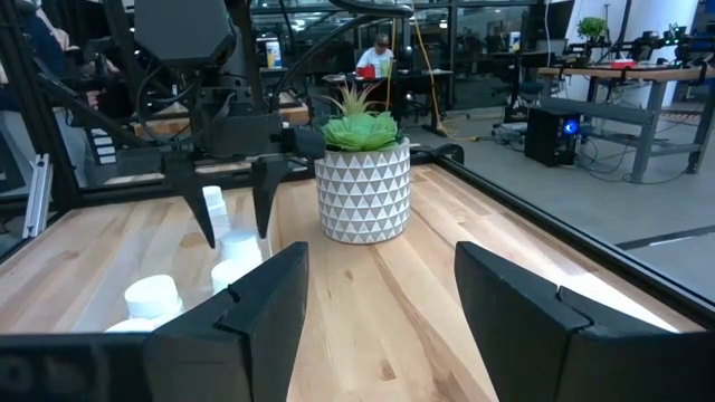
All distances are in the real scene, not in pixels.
- the point at (612, 87) distance from the point at (167, 298): 12.7 feet.
- more distant of the point at (167, 298) / the point at (612, 87): The point at (612, 87).
- the point at (602, 51) distance from viewpoint: 10.9 feet.
- the point at (80, 276) camera distance: 1.5 feet.
- farther of the point at (337, 58) and the point at (635, 70): The point at (337, 58).
- camera depth of the point at (602, 181): 9.3 feet.
